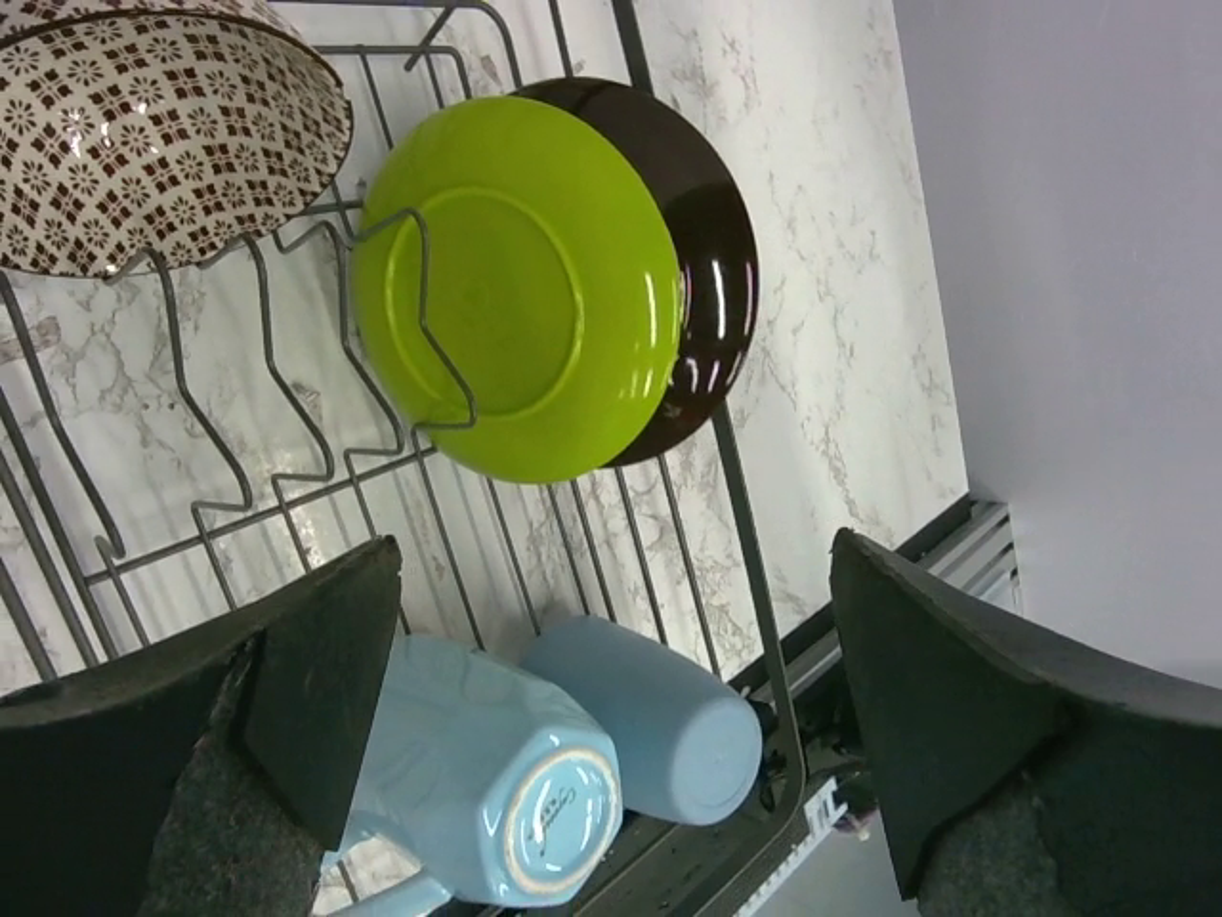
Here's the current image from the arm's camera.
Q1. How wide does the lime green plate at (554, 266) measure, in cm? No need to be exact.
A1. 14 cm

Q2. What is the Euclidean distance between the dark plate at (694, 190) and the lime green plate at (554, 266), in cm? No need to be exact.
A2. 6 cm

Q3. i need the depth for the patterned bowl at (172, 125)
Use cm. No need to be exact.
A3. 26 cm

